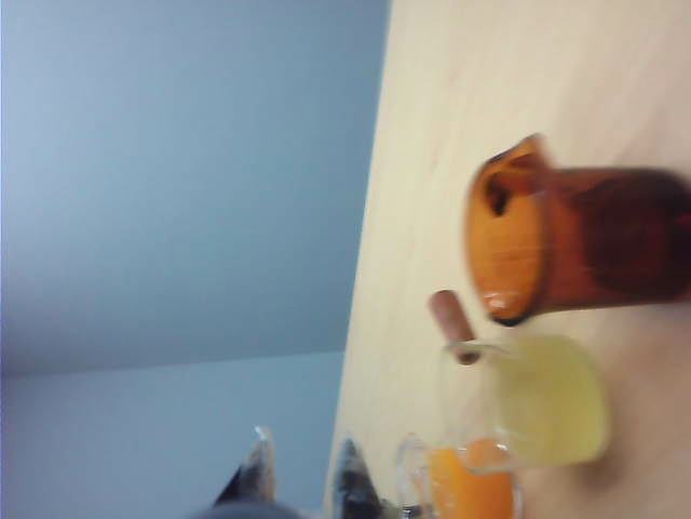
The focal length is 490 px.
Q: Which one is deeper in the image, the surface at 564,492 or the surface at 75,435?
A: the surface at 75,435
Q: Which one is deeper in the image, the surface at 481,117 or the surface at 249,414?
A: the surface at 249,414
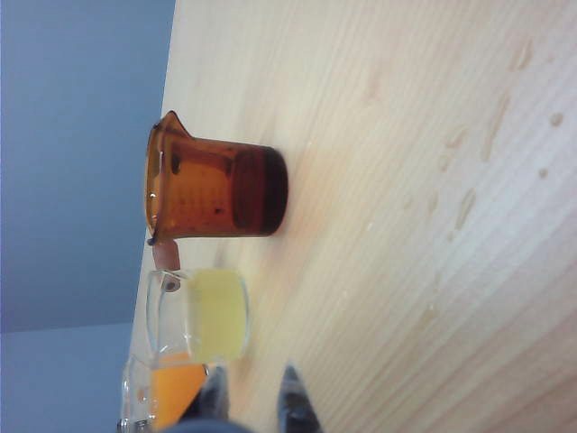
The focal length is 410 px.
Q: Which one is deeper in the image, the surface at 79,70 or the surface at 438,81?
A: the surface at 79,70
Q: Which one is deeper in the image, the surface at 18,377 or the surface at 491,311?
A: the surface at 18,377
